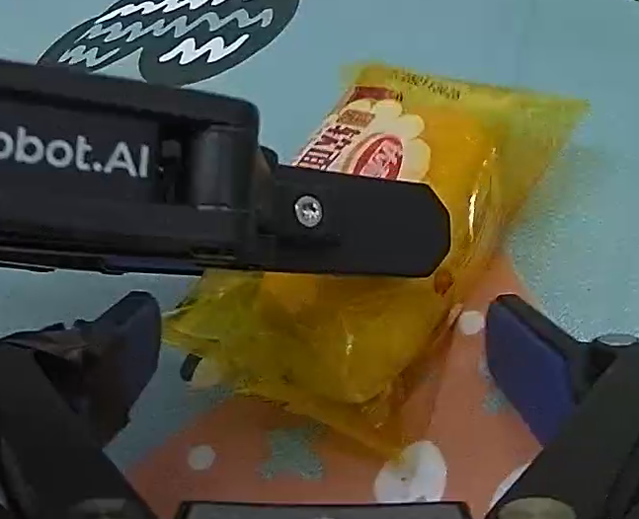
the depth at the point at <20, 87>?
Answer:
About 7.2 cm.
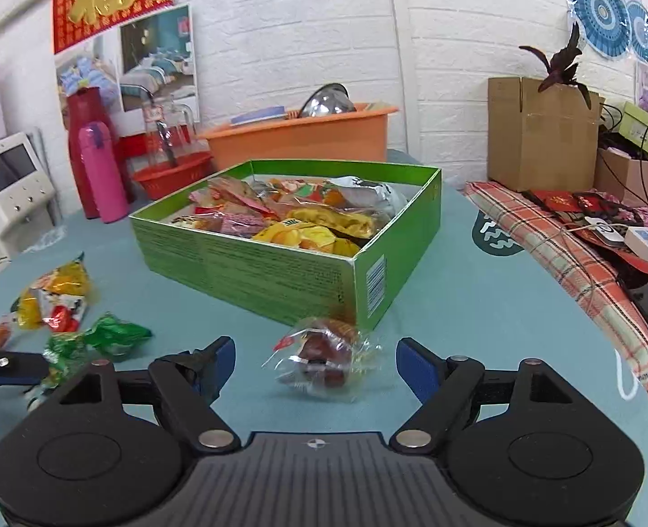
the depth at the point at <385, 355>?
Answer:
About 21.1 cm.
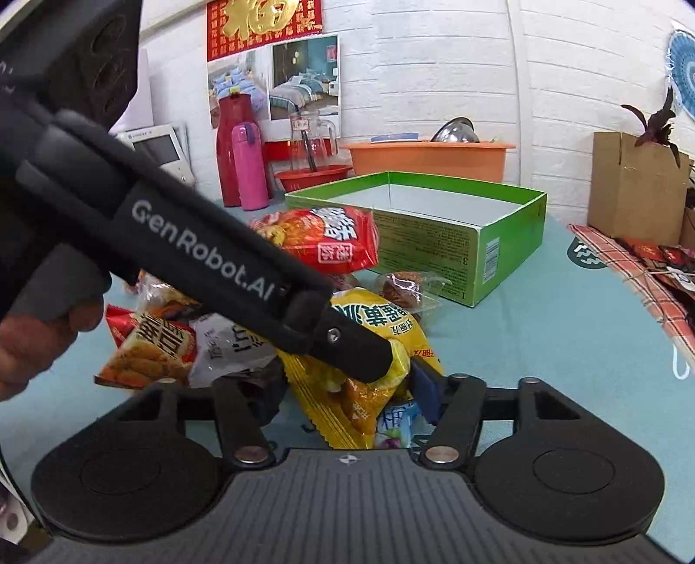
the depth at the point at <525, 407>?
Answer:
About 7.0 cm.
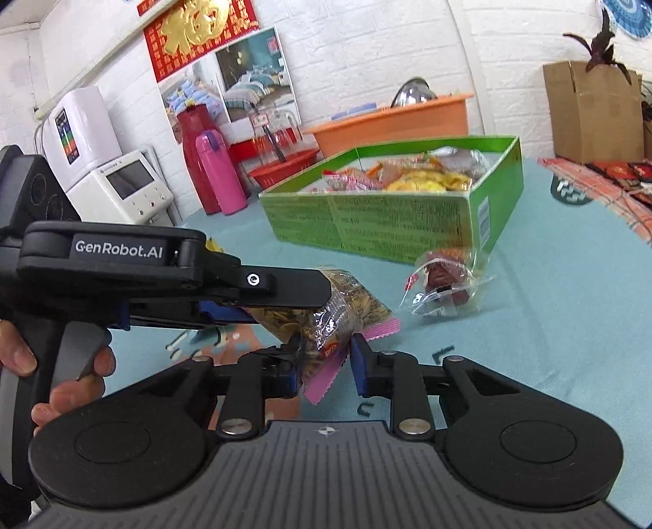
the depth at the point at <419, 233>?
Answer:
About 23.4 cm.
